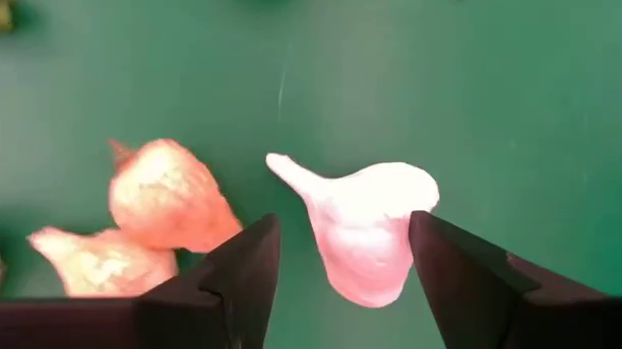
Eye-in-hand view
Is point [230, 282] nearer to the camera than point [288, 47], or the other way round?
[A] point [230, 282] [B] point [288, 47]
A
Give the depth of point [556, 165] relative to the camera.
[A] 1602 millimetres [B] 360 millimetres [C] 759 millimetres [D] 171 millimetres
D
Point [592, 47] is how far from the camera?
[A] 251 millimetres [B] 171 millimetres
B
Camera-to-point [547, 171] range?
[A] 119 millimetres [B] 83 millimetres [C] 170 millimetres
C
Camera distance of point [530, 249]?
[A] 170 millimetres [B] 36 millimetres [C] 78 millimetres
A
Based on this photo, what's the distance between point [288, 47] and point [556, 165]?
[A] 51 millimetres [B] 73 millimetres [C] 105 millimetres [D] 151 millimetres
D
